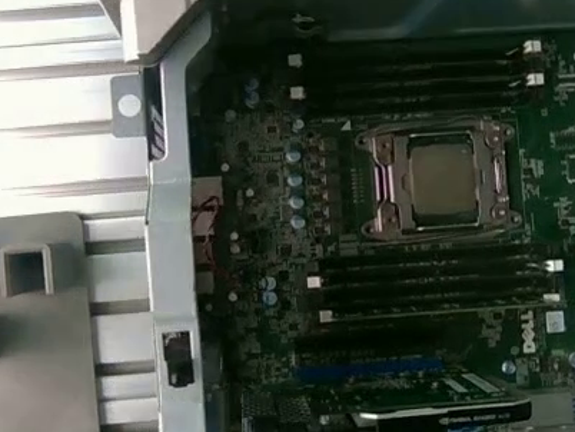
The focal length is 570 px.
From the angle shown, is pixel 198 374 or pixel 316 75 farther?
pixel 316 75

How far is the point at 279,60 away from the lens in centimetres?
35.6

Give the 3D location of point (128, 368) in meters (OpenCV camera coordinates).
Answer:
(-0.105, 0.100, 0.366)

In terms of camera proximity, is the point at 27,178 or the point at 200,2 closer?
the point at 200,2

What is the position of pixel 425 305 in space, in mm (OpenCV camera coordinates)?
(86, 56, 365)

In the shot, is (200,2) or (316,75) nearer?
(200,2)

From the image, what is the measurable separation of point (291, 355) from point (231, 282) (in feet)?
0.195

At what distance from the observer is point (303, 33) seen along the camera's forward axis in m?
0.343

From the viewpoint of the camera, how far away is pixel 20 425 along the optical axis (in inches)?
13.79

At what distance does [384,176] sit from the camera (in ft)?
1.183

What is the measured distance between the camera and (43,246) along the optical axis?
1.043 ft

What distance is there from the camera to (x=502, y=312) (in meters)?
0.372

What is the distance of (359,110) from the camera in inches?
14.31

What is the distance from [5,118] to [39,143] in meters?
0.029

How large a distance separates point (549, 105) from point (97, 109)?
0.294 m

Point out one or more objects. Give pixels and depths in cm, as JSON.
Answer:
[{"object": "grey tray", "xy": [56, 369], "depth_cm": 35.4}, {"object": "grey fixture", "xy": [42, 428], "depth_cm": 35.2}]

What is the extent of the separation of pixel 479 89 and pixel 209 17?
0.702 ft

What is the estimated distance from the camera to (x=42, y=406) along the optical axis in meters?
0.352
